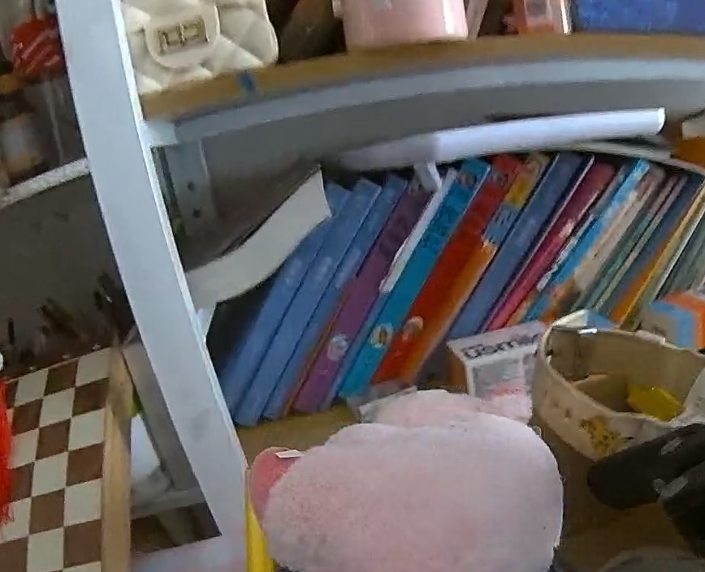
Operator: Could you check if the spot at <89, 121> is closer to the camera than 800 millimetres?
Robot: Yep
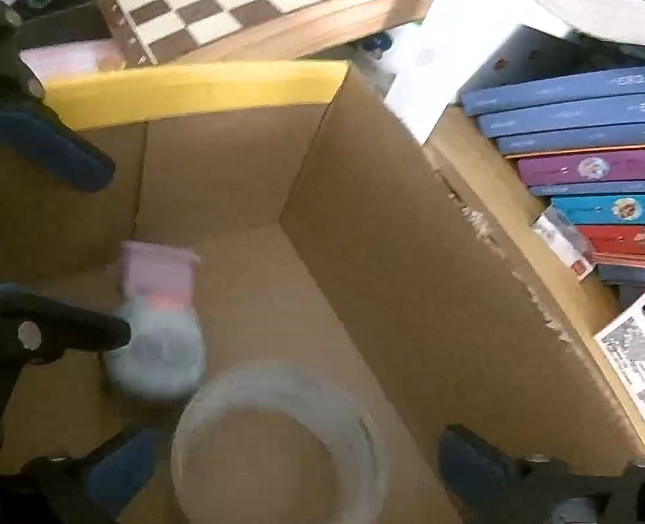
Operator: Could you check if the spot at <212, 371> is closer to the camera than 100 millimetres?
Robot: Nope
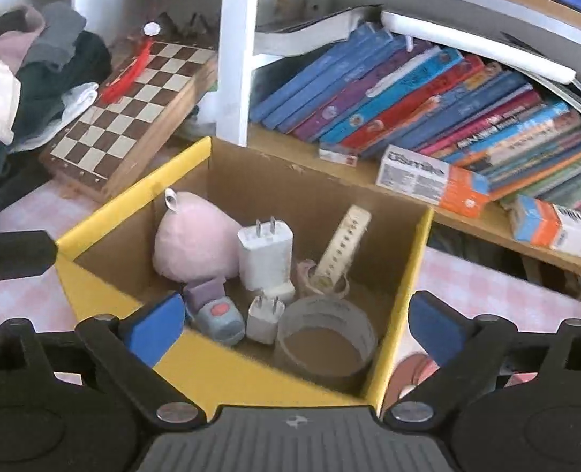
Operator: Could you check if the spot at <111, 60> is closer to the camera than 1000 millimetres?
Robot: Yep
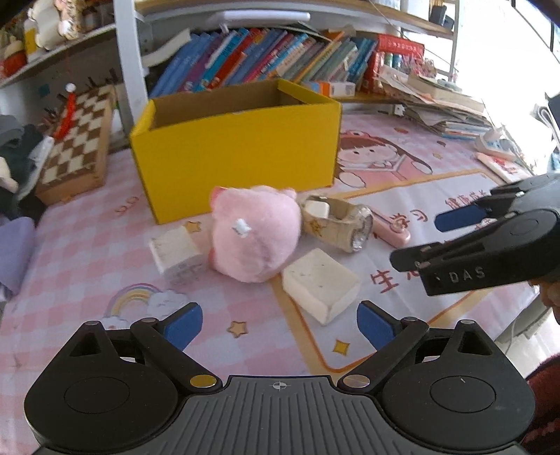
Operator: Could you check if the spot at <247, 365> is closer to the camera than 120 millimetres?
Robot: Nope
